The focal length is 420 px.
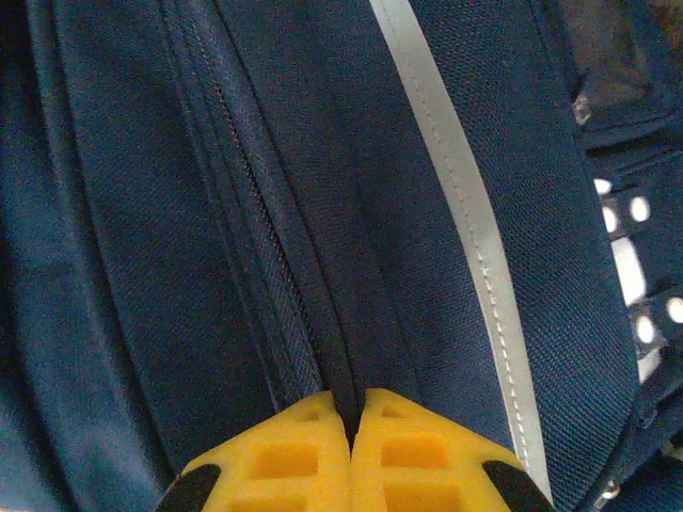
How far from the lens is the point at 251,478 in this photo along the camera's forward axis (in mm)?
61

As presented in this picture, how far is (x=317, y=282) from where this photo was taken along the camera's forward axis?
8.9cm

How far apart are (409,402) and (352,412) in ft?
0.04

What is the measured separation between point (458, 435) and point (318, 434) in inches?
0.94

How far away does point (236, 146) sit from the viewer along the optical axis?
0.291 ft

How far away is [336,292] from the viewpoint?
0.299ft

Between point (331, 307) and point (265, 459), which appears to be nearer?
point (265, 459)

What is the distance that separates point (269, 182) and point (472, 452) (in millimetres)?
62

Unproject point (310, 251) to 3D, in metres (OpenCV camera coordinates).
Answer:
(-0.007, -0.001, 0.089)

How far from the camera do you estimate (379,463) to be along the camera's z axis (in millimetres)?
64

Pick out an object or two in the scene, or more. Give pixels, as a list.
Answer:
- student bag (448, 268)

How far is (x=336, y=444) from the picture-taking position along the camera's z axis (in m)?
0.07

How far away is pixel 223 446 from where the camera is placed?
2.70 inches

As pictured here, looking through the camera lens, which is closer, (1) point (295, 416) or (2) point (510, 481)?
(2) point (510, 481)

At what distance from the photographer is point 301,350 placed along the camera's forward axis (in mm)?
93

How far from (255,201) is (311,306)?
25mm

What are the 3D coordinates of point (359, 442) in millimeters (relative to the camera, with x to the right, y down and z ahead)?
(2, 31, 69)
